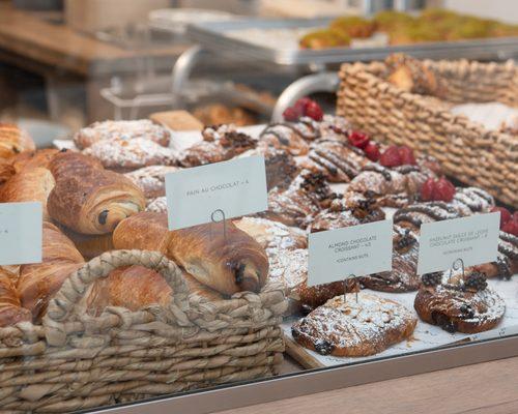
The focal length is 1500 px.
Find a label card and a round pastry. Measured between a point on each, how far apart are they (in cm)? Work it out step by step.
Label card: pixel (216, 191), depth: about 127.8 cm
Round pastry: pixel (354, 326), depth: about 131.7 cm
Gap in the image plane: about 16.9 cm
Depth gap = 131.7 - 127.8 = 3.9 cm
Distance = sqrt(gap in the image plane^2 + depth gap^2) = sqrt(16.9^2 + 3.9^2) = 17.3 cm
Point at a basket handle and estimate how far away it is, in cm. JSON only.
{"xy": [104, 270], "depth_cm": 118.3}
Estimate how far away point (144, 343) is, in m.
1.21
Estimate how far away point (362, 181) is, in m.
1.69
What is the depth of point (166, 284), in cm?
124.1
